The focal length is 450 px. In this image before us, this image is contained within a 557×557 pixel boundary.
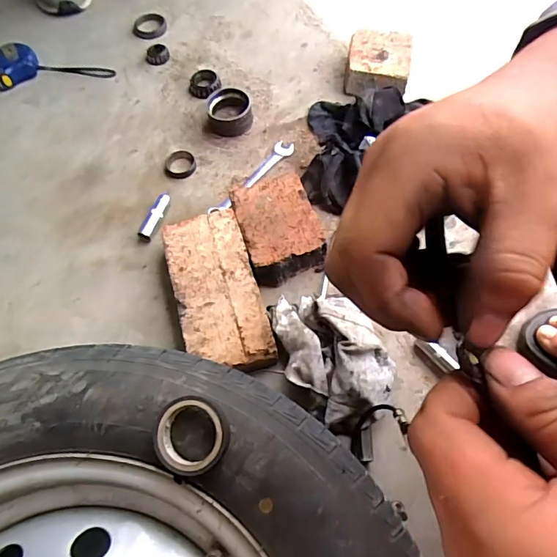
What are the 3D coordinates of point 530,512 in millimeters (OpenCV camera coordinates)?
(69, 64, 123)

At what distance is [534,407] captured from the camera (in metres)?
0.15

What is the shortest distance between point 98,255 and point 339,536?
1.704ft

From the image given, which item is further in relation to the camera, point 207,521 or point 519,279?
point 207,521

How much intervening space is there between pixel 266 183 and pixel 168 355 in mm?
340

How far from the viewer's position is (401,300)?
6.57 inches

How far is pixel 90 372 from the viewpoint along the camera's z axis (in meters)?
0.40

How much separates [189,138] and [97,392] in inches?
19.87

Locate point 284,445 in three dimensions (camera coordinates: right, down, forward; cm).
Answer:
(0.5, 13.5, 36.5)

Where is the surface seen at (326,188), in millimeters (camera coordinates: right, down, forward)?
(72, -135, 681)

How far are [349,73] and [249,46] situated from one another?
0.22 meters

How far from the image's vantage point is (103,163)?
2.489 feet

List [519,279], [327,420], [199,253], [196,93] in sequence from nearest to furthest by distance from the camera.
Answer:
[519,279] < [327,420] < [199,253] < [196,93]

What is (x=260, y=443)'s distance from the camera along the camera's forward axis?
1.196 feet

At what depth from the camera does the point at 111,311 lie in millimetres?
637

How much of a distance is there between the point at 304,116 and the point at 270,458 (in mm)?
611

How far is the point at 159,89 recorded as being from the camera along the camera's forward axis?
838mm

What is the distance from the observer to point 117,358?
16.23 inches

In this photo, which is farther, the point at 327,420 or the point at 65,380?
the point at 327,420

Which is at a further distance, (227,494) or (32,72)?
(32,72)

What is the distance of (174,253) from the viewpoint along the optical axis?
62.5 cm

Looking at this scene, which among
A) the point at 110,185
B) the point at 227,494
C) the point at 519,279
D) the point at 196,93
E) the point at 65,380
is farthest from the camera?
the point at 196,93

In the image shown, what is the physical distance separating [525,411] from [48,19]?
44.66 inches
